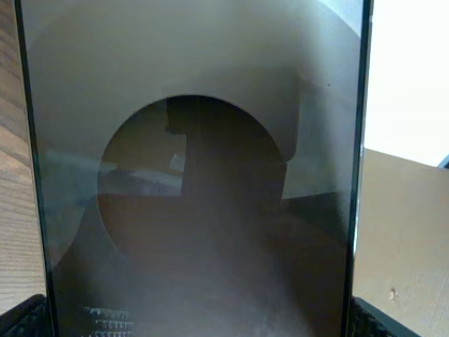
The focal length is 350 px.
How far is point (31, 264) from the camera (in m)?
0.321
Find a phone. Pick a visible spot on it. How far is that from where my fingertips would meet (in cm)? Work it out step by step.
Where the fingertips would meet: pixel (196, 315), depth: about 9.5 cm
Phone: pixel (196, 95), depth: about 8.2 cm
Forward = object depth - fingertip depth = 8.2 - 9.5 = -1.3 cm
Right of the fingertips: about 0.0 cm
Down from the fingertips: about -5.7 cm
Straight-line distance = sqrt(forward^2 + right^2 + down^2) = sqrt((-1.3)^2 + 0.0^2 + (-5.7)^2) = 5.8 cm
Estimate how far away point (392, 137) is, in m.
0.734
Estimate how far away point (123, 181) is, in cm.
8.6
